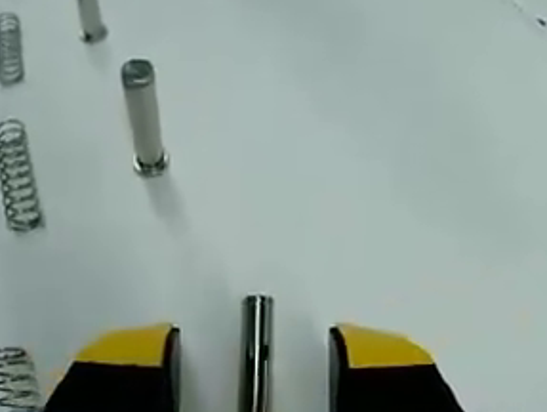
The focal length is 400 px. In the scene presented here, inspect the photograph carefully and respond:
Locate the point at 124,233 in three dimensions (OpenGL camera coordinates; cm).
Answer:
(-5.9, -1.2, -15.5)

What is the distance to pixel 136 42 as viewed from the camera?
0.675 feet

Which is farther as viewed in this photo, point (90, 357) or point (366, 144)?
point (366, 144)

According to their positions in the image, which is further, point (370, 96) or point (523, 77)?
point (523, 77)

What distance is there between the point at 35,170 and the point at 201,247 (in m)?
0.084

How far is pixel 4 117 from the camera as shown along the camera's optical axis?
169mm

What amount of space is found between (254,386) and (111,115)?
0.137 metres

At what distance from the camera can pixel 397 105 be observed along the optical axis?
214 mm

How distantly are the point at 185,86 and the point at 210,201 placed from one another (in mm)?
66

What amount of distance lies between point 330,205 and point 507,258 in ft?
0.323

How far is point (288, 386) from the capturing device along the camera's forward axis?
139mm

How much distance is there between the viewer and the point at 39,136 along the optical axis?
0.168m

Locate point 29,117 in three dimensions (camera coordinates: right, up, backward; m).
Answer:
(-0.121, 0.042, -0.172)

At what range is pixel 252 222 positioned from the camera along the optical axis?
0.168m

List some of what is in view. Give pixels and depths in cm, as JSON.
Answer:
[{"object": "metal pin", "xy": [252, 395], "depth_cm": 13.0}]

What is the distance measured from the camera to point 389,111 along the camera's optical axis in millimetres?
211

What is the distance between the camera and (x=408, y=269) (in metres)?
0.169

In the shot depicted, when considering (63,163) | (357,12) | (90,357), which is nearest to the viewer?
(90,357)
